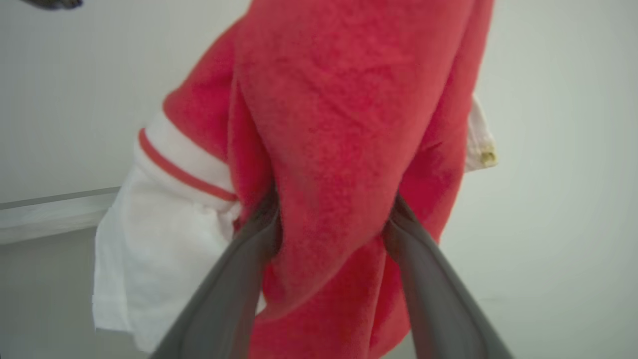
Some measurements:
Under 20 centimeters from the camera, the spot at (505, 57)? No
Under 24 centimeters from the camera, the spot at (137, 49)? No
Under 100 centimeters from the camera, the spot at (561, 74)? Yes
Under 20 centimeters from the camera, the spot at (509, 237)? No
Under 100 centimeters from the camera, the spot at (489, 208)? Yes
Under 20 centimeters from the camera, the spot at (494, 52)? No
